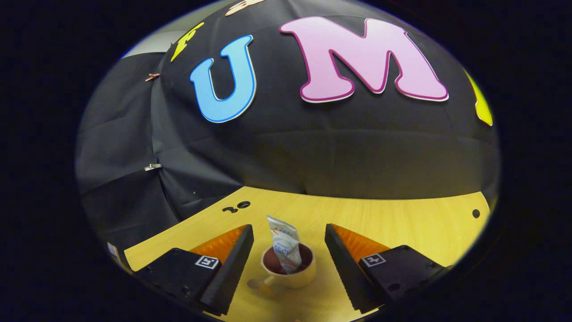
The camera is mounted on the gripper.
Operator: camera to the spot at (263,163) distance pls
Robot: 473 millimetres
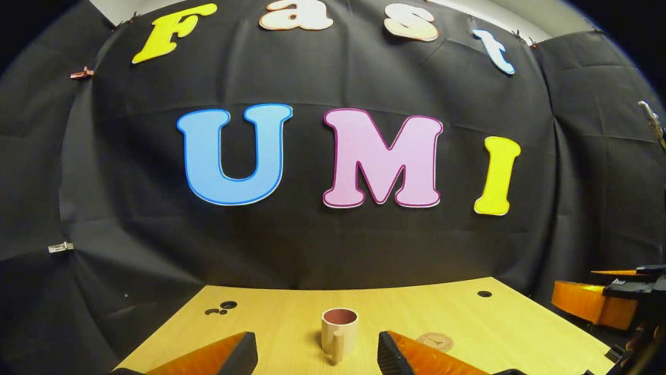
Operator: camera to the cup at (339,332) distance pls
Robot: 373 millimetres
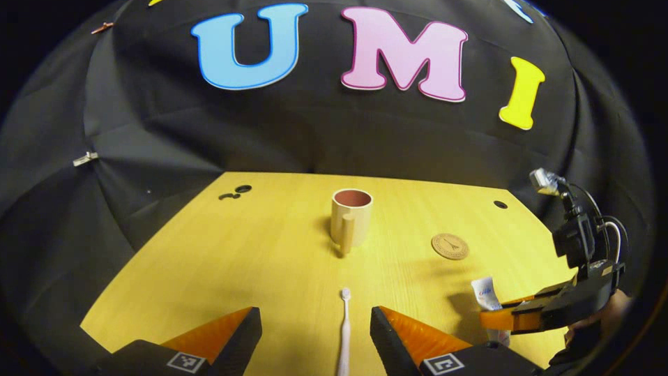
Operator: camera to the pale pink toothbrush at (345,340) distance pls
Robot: 223 millimetres
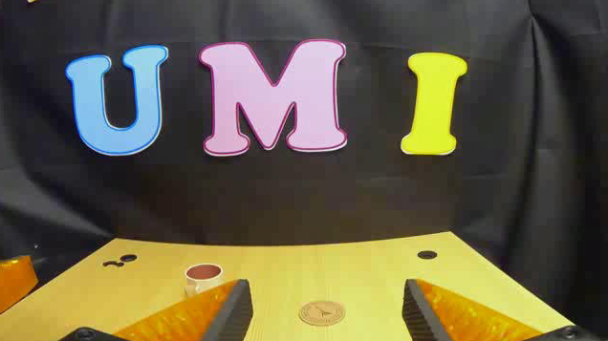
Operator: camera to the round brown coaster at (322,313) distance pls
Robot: 540 millimetres
